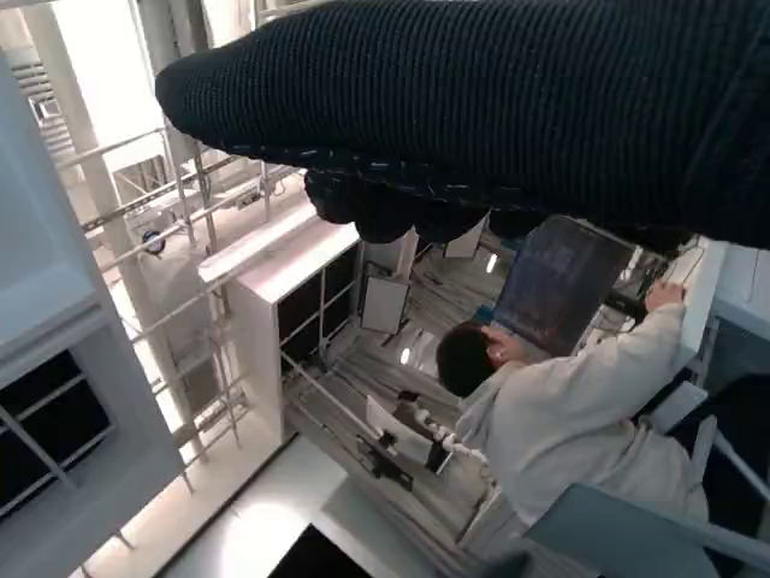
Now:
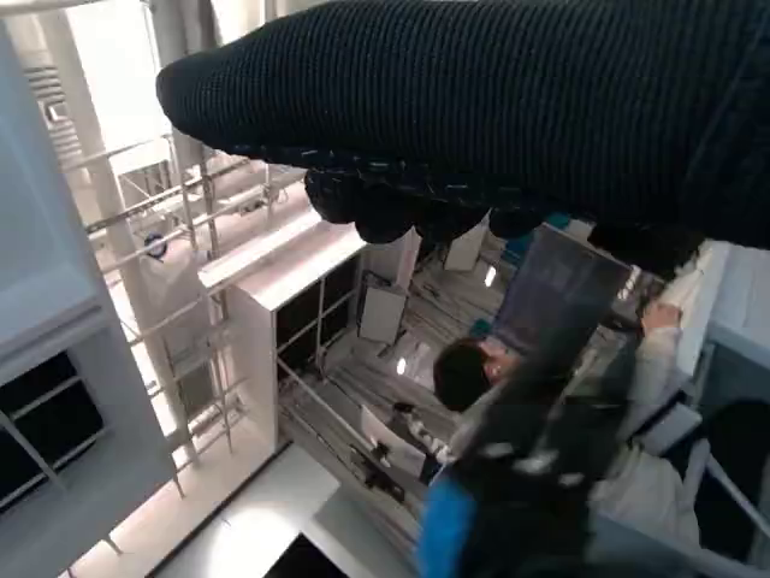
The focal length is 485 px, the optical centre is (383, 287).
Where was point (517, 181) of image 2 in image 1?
on the gripper
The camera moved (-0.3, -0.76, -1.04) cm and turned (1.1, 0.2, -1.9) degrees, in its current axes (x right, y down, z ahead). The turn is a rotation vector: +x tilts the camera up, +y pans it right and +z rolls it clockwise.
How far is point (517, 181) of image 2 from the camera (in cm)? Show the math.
Match in image 1: it moves with the camera, so can't triangulate
Depth ≈ 6.2 cm
